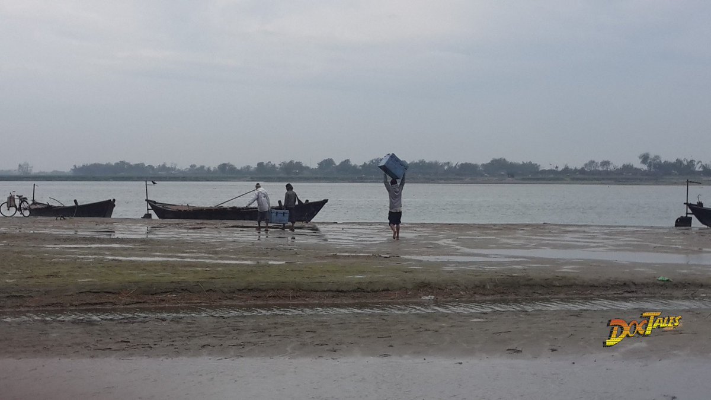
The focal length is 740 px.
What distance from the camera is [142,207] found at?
7888cm

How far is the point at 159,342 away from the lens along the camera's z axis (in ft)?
28.3

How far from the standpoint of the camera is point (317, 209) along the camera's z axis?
3675 centimetres

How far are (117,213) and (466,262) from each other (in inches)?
2099

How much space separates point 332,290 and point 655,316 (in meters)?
4.83

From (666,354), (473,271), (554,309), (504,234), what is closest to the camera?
(666,354)

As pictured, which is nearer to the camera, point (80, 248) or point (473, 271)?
point (473, 271)

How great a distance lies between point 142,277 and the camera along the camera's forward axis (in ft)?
41.7

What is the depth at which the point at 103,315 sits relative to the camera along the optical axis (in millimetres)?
10312

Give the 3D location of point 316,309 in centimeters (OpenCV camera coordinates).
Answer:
(-57, 161, 1088)

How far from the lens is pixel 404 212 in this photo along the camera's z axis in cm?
6788

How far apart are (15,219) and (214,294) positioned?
26.9 m

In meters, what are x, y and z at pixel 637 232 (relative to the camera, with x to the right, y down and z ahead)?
(10.69, 1.24, 28.14)

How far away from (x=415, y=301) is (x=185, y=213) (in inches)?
1118

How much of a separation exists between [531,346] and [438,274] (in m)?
4.97

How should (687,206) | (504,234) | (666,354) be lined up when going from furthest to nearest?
(687,206) > (504,234) > (666,354)

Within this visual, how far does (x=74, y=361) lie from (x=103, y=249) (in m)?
11.1

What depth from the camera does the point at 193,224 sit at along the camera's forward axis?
32188mm

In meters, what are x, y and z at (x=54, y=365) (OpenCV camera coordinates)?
(-3.05, 1.68, 7.53)

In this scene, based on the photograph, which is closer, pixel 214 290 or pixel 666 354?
pixel 666 354

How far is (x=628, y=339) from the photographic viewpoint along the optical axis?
8695 mm

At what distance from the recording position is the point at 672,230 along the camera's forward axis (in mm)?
30078

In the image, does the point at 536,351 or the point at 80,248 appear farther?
the point at 80,248
